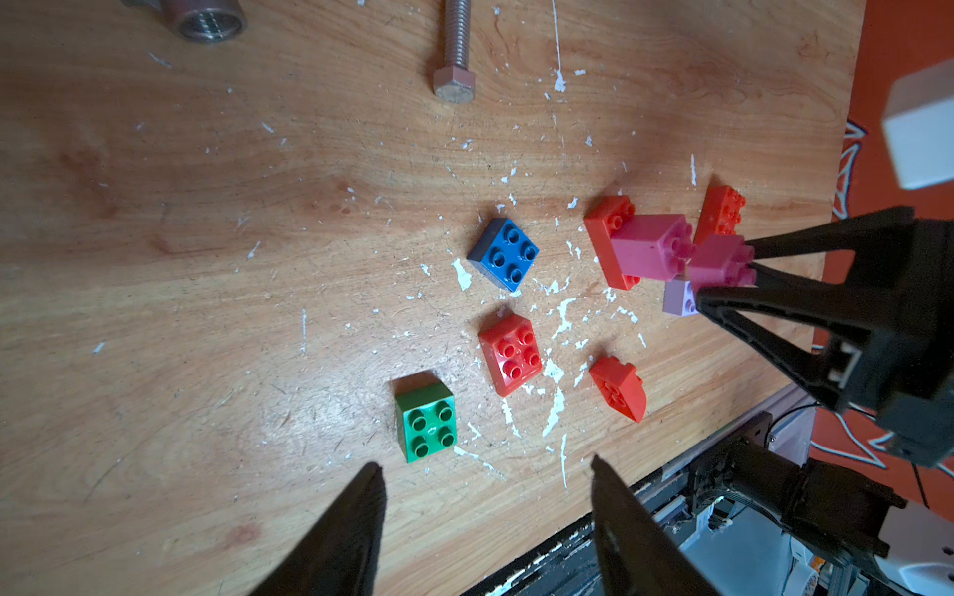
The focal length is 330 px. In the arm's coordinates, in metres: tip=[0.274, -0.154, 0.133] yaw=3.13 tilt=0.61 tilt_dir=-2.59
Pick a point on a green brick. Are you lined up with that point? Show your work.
Green brick: at (419, 406)
Where the gripper would land if lowered vertically: (380, 353)
Offset right in the picture: about 0.016 m
Offset up in the picture: about -0.027 m
Picture right, in the arm's axes = (cos(yaw), sin(yaw)) = (cos(3.13), sin(3.13)) = (-1.000, 0.012)
Picture up, in the arm's axes = (-sin(yaw), cos(yaw)) = (-0.012, -1.000)
Move = offset right * picture right + offset up * picture up = 0.016 * (-1.000, 0.012) + (-0.027) * (-0.012, -1.000) = (-0.016, 0.027) m
Goal = tip + move = (0.274, -0.154) + (-0.016, 0.027) = (0.258, -0.127) m
Length of the move = sqrt((-0.016)^2 + 0.027^2) = 0.031 m
Lined up (within 0.02 m)? 0.031 >= 0.02, so no
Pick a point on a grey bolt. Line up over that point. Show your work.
Grey bolt: at (455, 81)
Where the gripper would land if lowered vertically: (380, 353)
Offset right in the picture: about 0.038 m
Offset up in the picture: about 0.136 m
Picture right, in the arm's axes = (cos(yaw), sin(yaw)) = (cos(3.13), sin(3.13)) = (-1.000, 0.012)
Picture up, in the arm's axes = (-sin(yaw), cos(yaw)) = (-0.012, -1.000)
Move = offset right * picture right + offset up * picture up = 0.038 * (-1.000, 0.012) + 0.136 * (-0.012, -1.000) = (-0.040, -0.136) m
Goal = tip + move = (0.274, -0.154) + (-0.040, -0.136) = (0.234, -0.290) m
Length of the move = sqrt((-0.040)^2 + (-0.136)^2) = 0.142 m
Lined up already (within 0.02 m)? 0.142 >= 0.02, so no
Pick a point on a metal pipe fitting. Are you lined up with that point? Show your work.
Metal pipe fitting: at (206, 21)
Where the gripper would land if lowered vertically: (380, 353)
Offset right in the picture: about -0.063 m
Offset up in the picture: about 0.141 m
Picture right, in the arm's axes = (cos(yaw), sin(yaw)) = (cos(3.13), sin(3.13)) = (-1.000, 0.012)
Picture up, in the arm's axes = (-sin(yaw), cos(yaw)) = (-0.012, -1.000)
Move = offset right * picture right + offset up * picture up = -0.063 * (-1.000, 0.012) + 0.141 * (-0.012, -1.000) = (0.061, -0.142) m
Goal = tip + move = (0.274, -0.154) + (0.061, -0.142) = (0.335, -0.296) m
Length of the move = sqrt(0.061^2 + (-0.142)^2) = 0.155 m
Lined up (within 0.02 m)? 0.155 >= 0.02, so no
